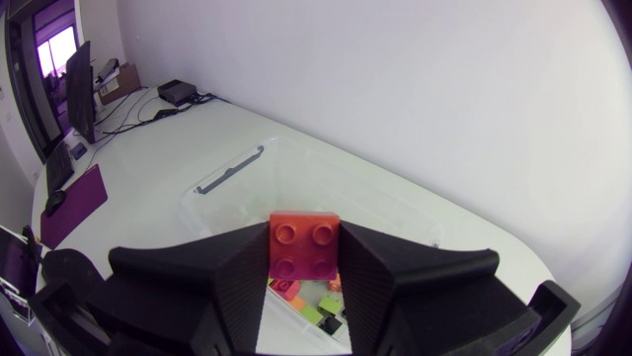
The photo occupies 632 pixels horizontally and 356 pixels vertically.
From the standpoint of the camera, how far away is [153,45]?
1033 mm

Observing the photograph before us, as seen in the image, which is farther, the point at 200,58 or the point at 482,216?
the point at 200,58

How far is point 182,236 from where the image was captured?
39.3 centimetres

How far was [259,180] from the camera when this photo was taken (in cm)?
35.6

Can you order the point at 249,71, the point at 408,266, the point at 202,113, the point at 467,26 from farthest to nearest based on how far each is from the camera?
the point at 202,113 → the point at 249,71 → the point at 467,26 → the point at 408,266

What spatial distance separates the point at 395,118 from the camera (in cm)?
48.2

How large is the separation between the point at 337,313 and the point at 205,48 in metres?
0.947

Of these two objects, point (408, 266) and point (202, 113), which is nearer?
point (408, 266)

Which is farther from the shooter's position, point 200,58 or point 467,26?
point 200,58

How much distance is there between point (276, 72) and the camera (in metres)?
0.616

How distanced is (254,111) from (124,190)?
514 millimetres

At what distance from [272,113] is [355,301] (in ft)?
2.332

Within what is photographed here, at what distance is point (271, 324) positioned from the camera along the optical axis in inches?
11.21

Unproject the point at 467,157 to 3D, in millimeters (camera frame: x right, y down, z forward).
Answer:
(360, -20, 412)

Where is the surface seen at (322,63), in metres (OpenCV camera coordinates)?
(0.038, -0.255, 0.516)

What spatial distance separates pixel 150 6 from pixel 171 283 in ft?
5.056

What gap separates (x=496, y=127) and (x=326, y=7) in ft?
1.477

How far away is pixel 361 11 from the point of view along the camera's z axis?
0.379m

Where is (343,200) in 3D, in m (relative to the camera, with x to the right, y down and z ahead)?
(0.051, 0.047, 0.313)

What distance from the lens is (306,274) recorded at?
94 millimetres

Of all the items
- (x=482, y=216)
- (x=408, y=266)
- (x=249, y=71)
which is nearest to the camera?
(x=408, y=266)

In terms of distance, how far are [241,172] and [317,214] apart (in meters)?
0.245

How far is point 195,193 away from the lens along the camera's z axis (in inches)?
10.36
